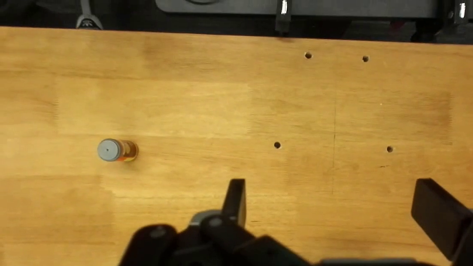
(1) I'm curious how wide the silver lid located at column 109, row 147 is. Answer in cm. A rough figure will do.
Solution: 3cm
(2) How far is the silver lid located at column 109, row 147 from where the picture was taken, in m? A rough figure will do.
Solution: 0.38m
